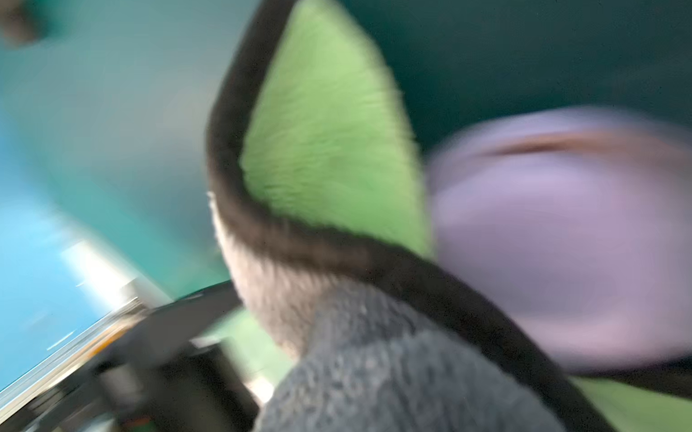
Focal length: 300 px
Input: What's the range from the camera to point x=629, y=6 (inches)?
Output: Roughly 2.5 inches.
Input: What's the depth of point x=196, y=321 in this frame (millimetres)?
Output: Roughly 127 millimetres.
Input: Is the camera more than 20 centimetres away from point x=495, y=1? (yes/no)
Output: no
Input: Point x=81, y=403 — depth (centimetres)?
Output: Close to 11.5 centimetres.
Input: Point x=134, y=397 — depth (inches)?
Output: Its depth is about 4.5 inches.
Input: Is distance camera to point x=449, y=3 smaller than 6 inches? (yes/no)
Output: yes
